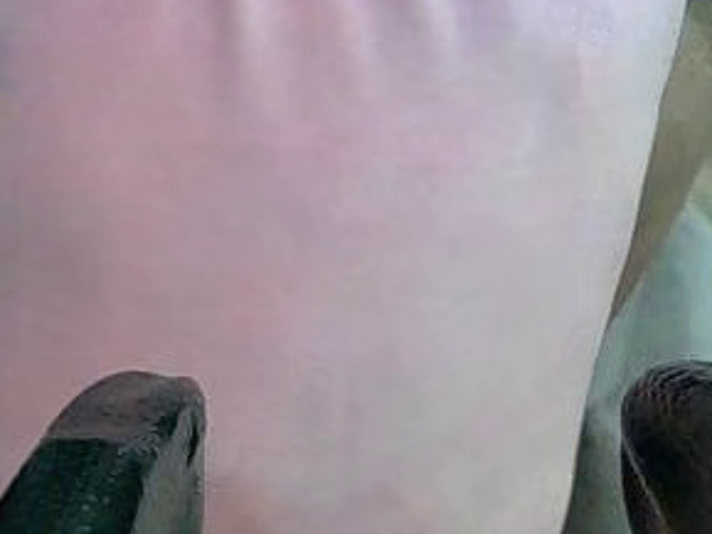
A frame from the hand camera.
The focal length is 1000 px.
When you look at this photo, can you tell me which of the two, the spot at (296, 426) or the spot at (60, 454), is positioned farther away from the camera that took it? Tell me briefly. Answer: The spot at (296, 426) is deeper.
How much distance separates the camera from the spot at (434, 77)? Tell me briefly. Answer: The spot at (434, 77) sits about 10.8 inches away.
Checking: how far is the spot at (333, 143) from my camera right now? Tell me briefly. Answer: It's 10.6 inches away.
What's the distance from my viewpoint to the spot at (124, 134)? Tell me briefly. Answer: 10.1 inches or so.
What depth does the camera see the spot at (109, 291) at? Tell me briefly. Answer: It's 10.4 inches away.
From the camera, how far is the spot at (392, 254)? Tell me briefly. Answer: 11.0 inches.
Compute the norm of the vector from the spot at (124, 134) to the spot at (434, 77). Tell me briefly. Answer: Estimated: 3.3 inches.
